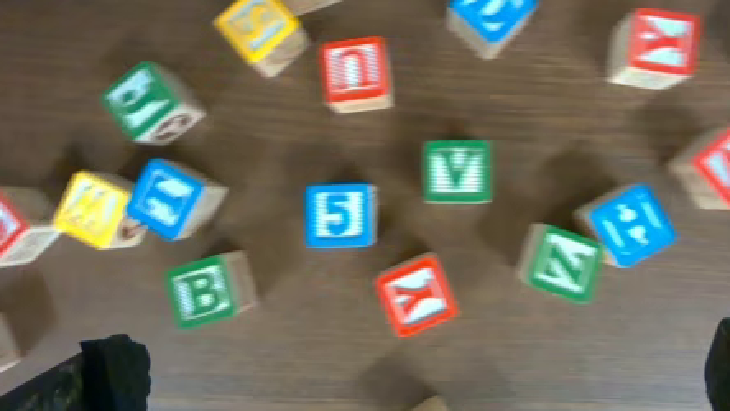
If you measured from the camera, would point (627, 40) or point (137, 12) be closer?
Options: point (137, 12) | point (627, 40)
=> point (627, 40)
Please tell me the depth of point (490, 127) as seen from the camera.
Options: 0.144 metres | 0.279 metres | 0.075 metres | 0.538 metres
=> 0.279 metres
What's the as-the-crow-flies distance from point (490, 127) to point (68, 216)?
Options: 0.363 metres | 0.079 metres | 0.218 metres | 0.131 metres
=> 0.218 metres
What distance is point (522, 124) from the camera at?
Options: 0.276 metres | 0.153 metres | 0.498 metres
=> 0.276 metres
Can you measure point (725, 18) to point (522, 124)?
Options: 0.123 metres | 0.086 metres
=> 0.123 metres
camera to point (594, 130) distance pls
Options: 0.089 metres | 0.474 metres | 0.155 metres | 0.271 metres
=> 0.271 metres
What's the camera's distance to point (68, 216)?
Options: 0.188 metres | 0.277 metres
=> 0.277 metres
